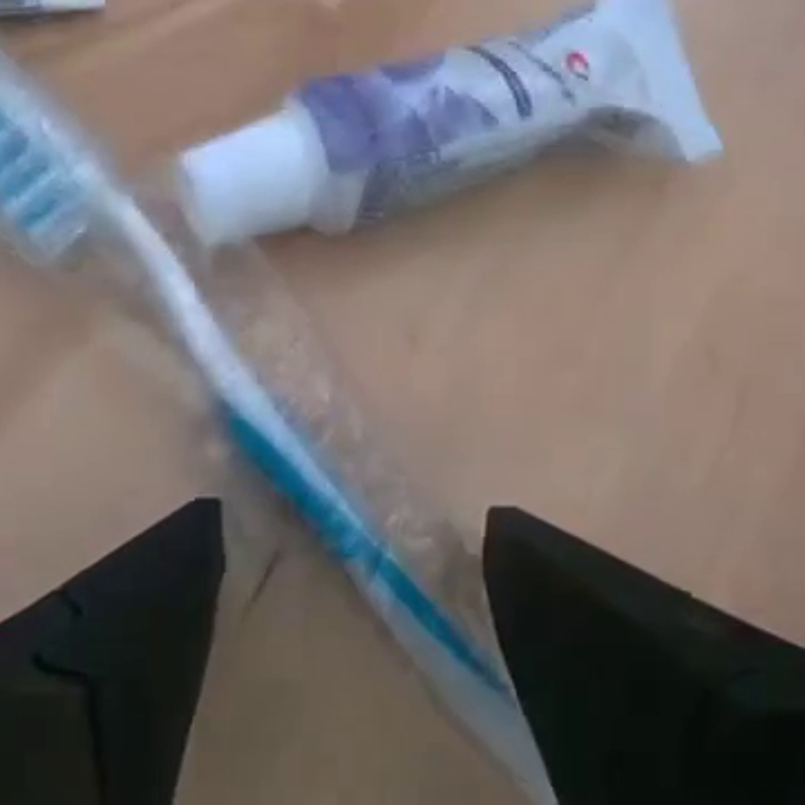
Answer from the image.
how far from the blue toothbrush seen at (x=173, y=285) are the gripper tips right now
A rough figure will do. 5 cm
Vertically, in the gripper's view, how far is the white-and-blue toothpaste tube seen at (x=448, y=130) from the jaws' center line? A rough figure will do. up 6 cm
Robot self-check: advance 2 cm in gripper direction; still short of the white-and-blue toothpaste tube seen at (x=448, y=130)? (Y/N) Y
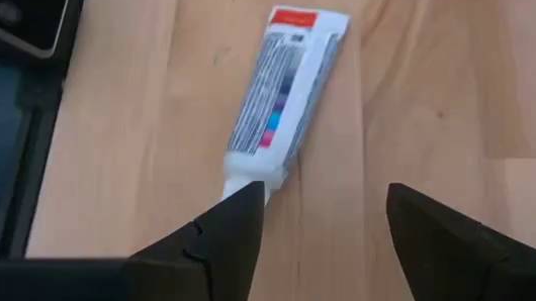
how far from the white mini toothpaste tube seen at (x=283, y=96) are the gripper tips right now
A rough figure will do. 5 cm
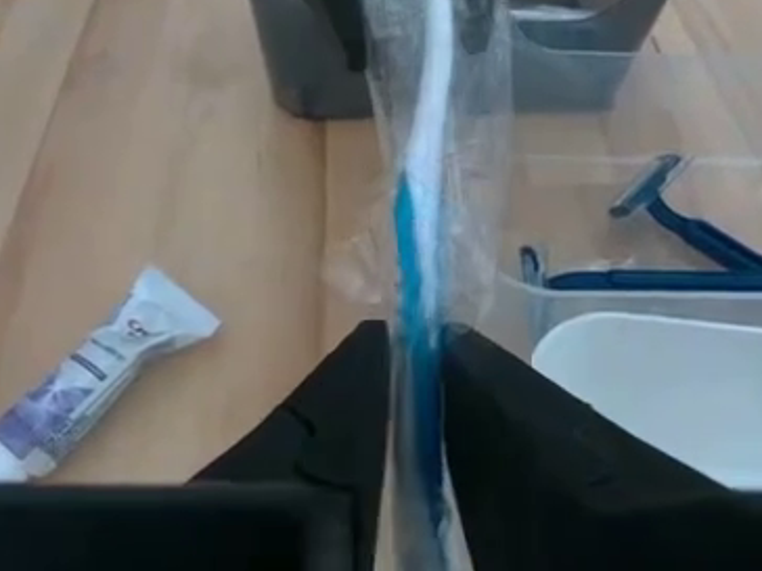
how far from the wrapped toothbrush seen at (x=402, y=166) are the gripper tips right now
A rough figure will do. 3 cm
